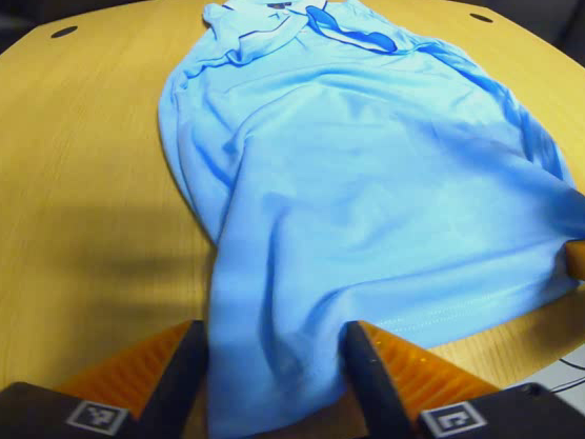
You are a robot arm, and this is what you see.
how far between the surface at (x=498, y=371) and the surface at (x=367, y=291)
In inches, please. Answer in JSON. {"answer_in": 3.4}
I'd like the distance from the camera to the surface at (x=296, y=97). In inches, please. Answer in JSON. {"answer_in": 9.8}
Could you estimate how far the surface at (x=76, y=336) is from the camera? In inches, please. Answer in JSON. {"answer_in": 5.2}
Checking: how far is the surface at (x=117, y=156) from my camera right now? In inches, please. Answer in JSON. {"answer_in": 8.3}
